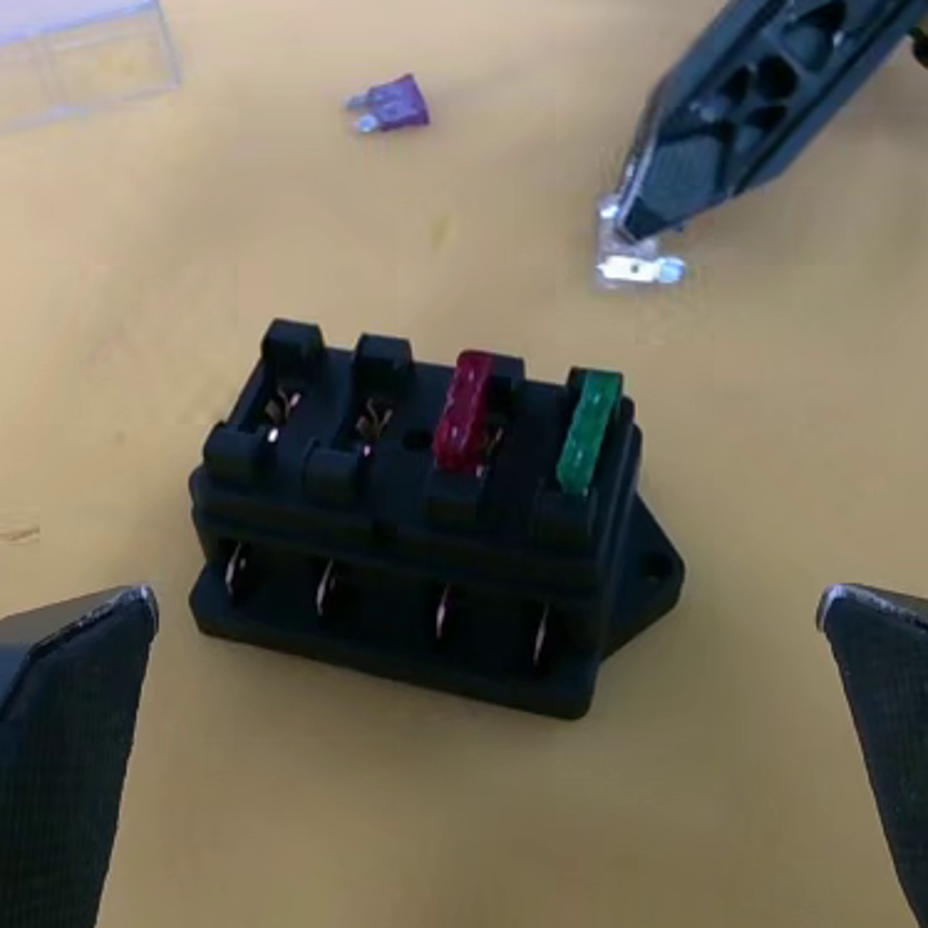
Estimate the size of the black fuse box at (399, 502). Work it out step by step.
True size ~ 7.6 cm
Opposite edges: (203, 456), (684, 569)
Size in the image = sqrt((684 - 203)**2 + (569 - 456)**2) = 494 px
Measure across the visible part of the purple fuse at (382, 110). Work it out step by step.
True size ~ 1.8 cm
Opposite edges: (357, 119), (423, 97)
Size in the image = sqrt((423 - 357)**2 + (119 - 97)**2) = 70 px
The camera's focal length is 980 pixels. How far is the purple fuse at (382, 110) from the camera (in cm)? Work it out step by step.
Distance from the camera = focal length * true size / size in the image = 980 * 1.8 / 70 = 25.2 cm
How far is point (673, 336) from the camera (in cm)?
20.2
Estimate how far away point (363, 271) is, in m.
0.217
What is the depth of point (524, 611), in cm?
14.5
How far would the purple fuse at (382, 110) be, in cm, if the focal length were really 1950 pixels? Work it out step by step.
Distance from the camera = focal length * true size / size in the image = 1950 * 1.8 / 70 = 50.1 cm
